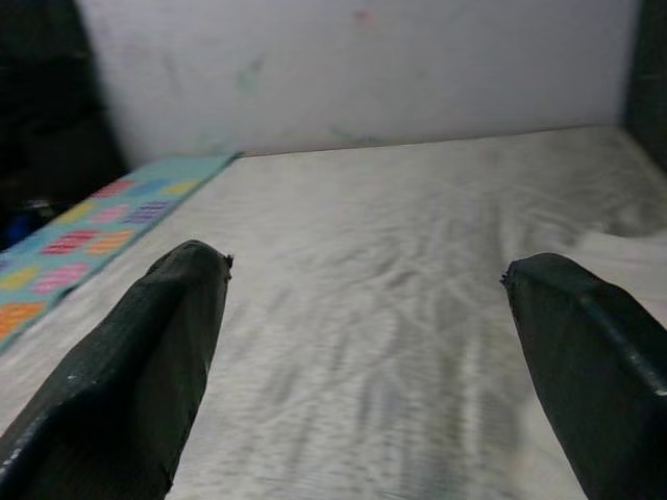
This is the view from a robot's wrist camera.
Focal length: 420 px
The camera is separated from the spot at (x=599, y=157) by 103.0cm.
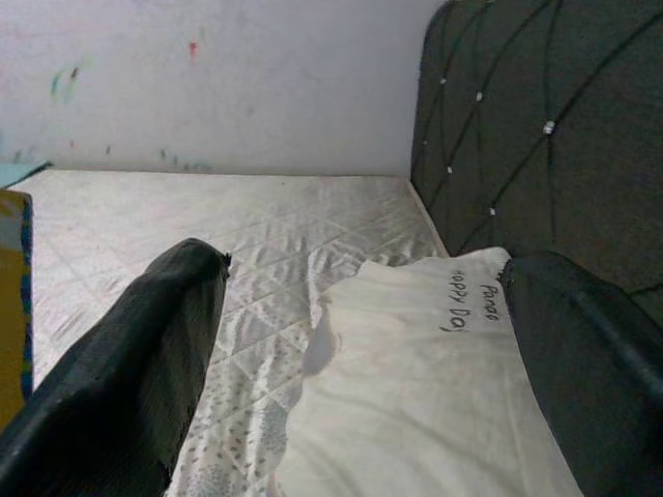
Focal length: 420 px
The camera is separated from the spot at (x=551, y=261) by 9.1cm.
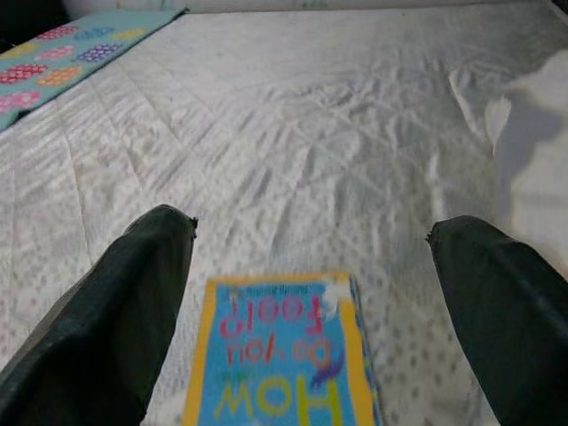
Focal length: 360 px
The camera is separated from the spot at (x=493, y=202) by 50.5cm.
